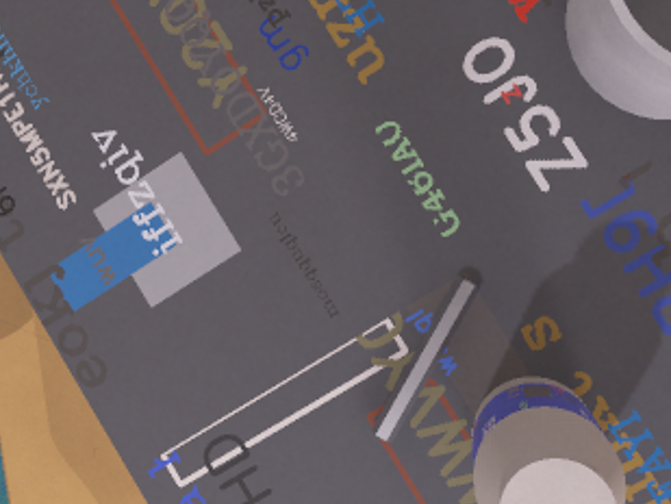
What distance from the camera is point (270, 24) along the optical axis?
14.79 inches

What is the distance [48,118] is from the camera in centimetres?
38.8

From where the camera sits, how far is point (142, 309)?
15.18 inches

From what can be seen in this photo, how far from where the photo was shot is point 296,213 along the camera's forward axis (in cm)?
37.7

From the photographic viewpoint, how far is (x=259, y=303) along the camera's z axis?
0.380 metres

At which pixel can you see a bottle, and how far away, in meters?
(546, 474), 0.270 meters

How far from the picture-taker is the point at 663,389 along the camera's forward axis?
363mm
